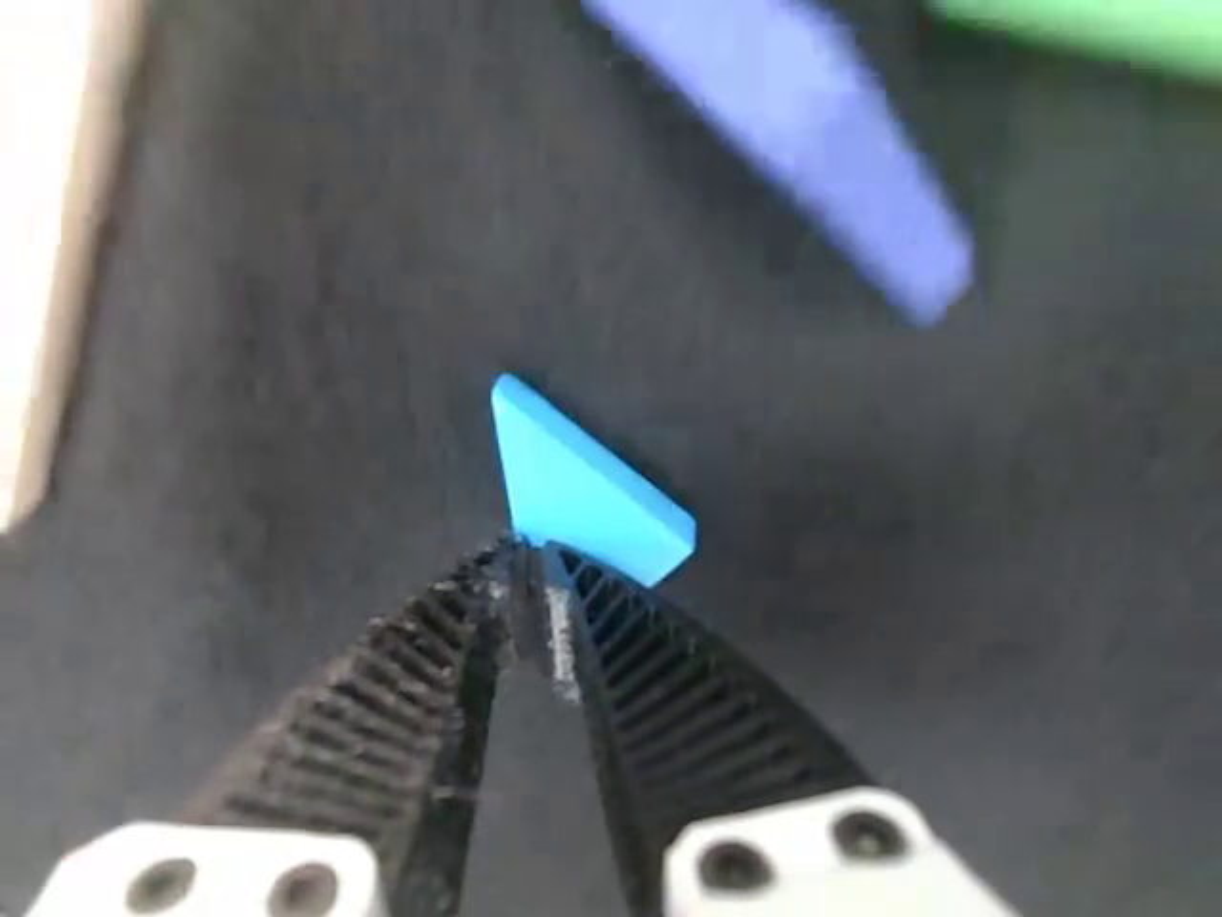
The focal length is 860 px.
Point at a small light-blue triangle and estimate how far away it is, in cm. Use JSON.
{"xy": [583, 488], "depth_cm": 11.9}
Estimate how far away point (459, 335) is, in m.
0.113
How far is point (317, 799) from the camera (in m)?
0.084
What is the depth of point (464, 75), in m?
0.098
